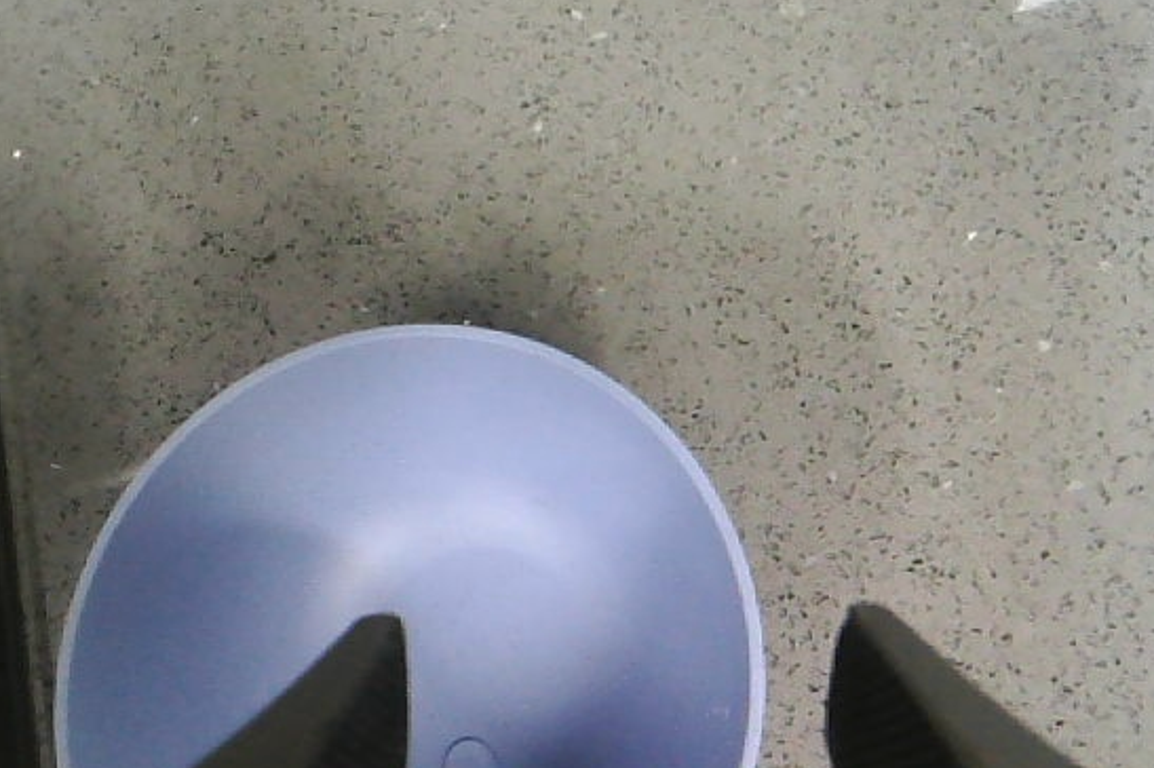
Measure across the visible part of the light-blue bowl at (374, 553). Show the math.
Actual span ≈ 15.1 cm
Edges: (66, 628), (762, 628)
Span in pixels = 762 − 66 = 696 px
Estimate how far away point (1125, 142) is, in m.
0.314
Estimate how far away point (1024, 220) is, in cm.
31.0
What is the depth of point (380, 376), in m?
0.246
